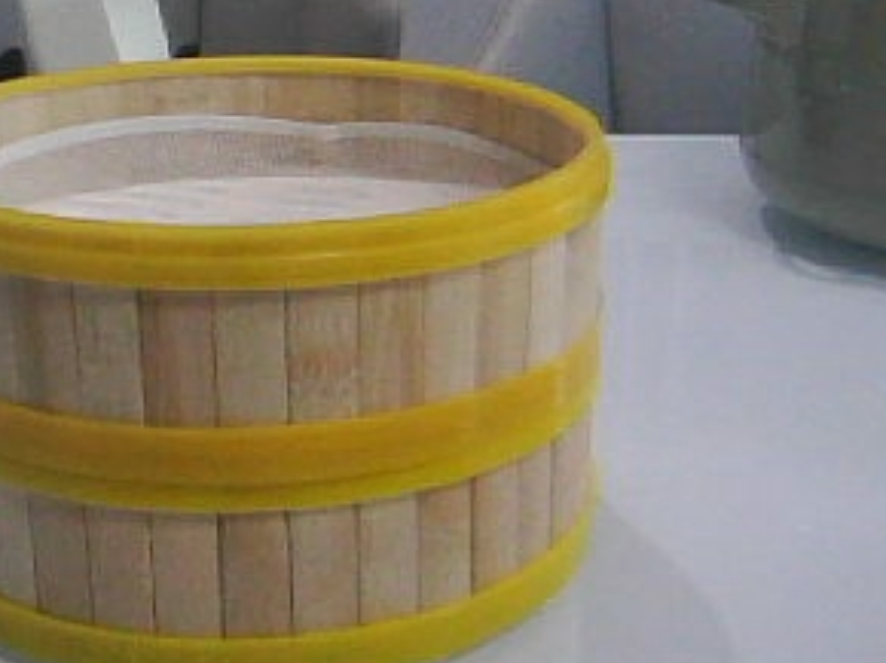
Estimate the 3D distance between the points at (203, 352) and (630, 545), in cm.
17.8
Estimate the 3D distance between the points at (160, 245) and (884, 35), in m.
0.438
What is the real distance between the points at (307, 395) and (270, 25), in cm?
123.5
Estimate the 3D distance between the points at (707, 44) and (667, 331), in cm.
50.8
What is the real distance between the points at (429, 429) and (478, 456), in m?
0.020
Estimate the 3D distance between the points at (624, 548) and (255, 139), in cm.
20.7
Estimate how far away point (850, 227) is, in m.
0.700
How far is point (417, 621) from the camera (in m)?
0.404
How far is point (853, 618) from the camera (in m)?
0.438
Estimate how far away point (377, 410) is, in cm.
37.8
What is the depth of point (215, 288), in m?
0.359
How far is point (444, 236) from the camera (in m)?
0.370
